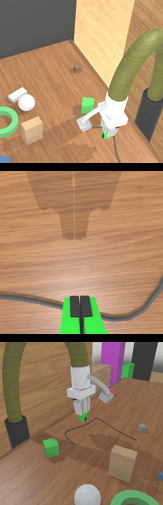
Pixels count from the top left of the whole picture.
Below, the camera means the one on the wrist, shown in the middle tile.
Which one is farther, camera-wise: the point at (125, 329) or the point at (106, 232)? Of the point at (125, 329) and the point at (106, 232), the one with the larger depth is the point at (125, 329).
What's the 3D distance the point at (135, 280) to the point at (106, 232), in centimetres? The estimated distance from the point at (106, 232) to the point at (135, 280) is 5.1 cm.
The point at (121, 235): less than 30 cm from camera? Answer yes or no. yes
Tell me which of the point at (2, 326) and the point at (35, 246) sits nearer to the lens. From the camera's viewpoint, the closer of the point at (2, 326) and the point at (35, 246) is the point at (35, 246).
please estimate depth for the point at (33, 298)
Answer in centimetres. In this image, the depth of the point at (33, 298) is roughly 18.1 cm.
